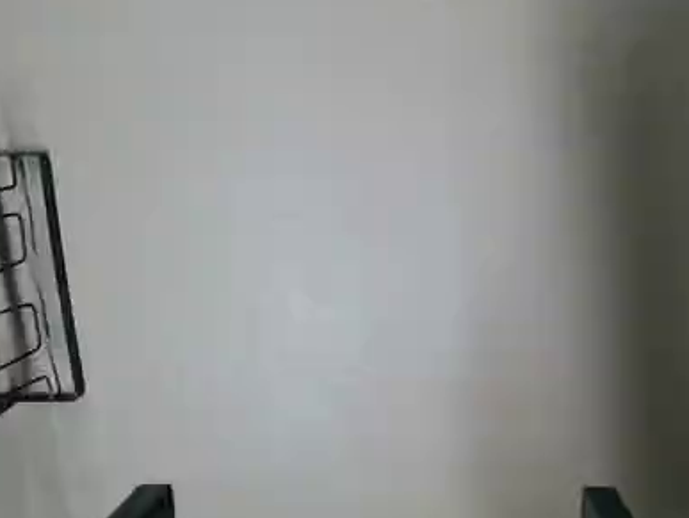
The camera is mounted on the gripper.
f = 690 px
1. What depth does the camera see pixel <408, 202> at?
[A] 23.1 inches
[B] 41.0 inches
A
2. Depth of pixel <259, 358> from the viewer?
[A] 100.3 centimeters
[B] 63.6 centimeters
B
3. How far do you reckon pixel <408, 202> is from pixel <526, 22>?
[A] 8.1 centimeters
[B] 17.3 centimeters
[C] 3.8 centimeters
B
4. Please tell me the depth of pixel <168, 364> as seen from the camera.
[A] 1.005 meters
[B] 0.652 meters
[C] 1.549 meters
B
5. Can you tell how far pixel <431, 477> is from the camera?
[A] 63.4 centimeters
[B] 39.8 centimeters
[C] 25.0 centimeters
A
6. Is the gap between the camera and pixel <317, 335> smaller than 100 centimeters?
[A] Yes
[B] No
A
